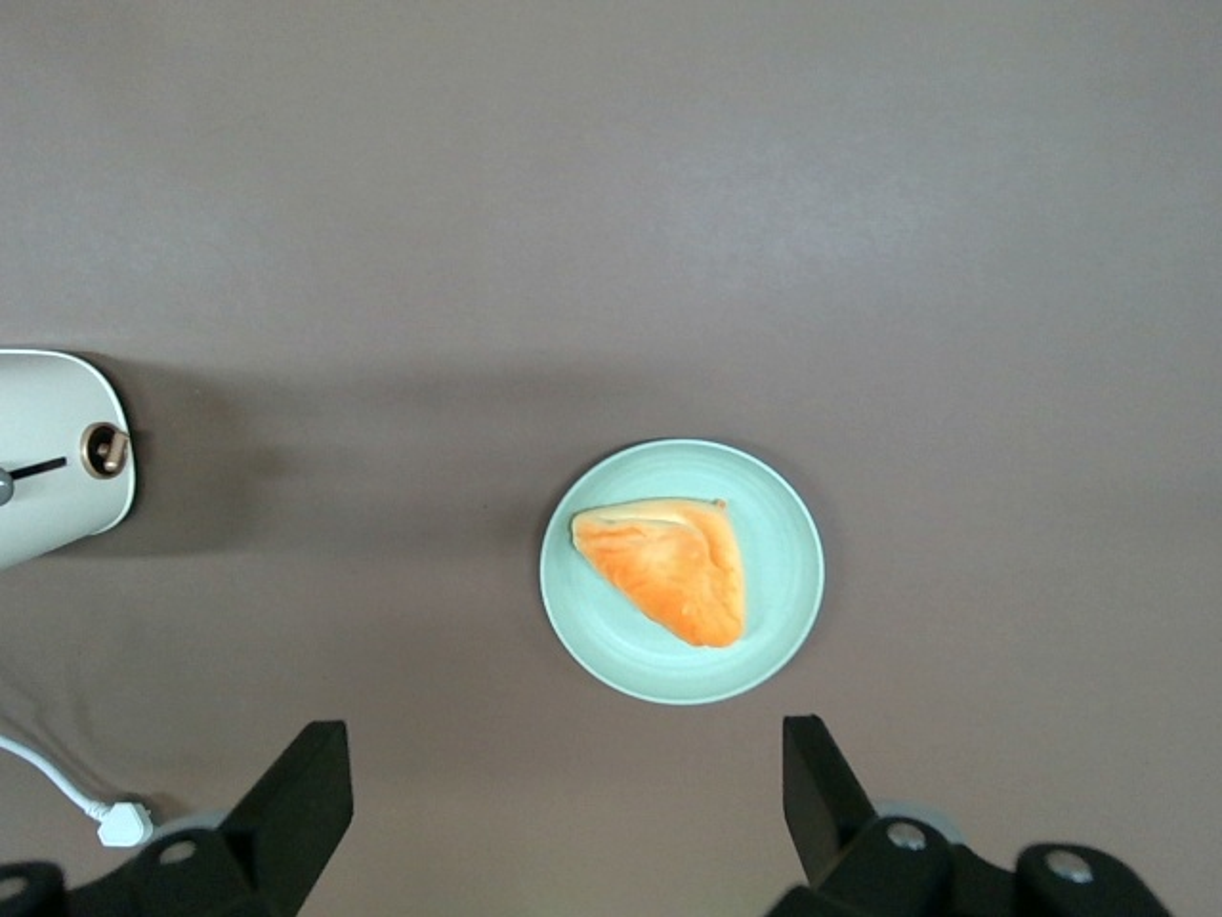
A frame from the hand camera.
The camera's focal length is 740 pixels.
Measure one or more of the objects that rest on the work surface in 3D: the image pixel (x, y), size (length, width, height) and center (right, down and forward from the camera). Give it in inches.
- light green plate: [604, 633]; [7.8, 7.7, 0.7]; [2.0, 3.3, 21.1] in

